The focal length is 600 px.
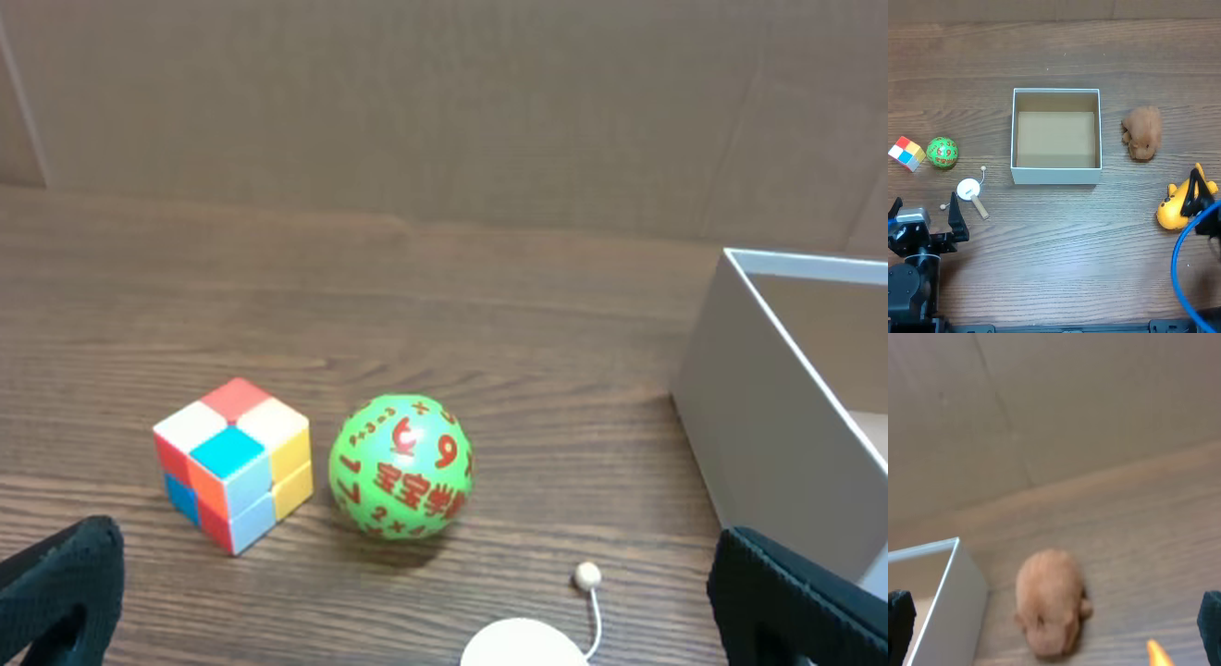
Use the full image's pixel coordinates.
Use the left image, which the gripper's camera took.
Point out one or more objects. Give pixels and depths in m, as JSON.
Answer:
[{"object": "multicoloured cube", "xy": [237, 460], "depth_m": 0.248}]

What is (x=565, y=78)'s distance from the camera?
52.5 cm

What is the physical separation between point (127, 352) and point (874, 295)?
1.488 feet

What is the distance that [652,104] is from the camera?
535mm

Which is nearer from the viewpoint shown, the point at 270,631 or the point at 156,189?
the point at 270,631

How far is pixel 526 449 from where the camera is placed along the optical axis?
0.339 metres

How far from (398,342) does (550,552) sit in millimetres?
185

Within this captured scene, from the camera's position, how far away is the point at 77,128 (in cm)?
56.2

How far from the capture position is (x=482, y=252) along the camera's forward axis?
0.548 m

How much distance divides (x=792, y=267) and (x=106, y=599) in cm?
35.7

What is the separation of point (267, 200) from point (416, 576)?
442 millimetres

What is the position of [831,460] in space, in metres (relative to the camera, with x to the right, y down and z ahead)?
(0.145, 0.048, 0.228)

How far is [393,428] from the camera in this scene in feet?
0.821

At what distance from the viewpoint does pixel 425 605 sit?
254mm

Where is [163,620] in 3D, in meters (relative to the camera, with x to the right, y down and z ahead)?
(-0.114, 0.117, 0.238)

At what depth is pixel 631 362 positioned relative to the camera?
419 millimetres

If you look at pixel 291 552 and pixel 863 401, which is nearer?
pixel 291 552

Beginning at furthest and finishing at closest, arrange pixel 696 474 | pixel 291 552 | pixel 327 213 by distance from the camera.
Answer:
pixel 327 213 > pixel 696 474 > pixel 291 552
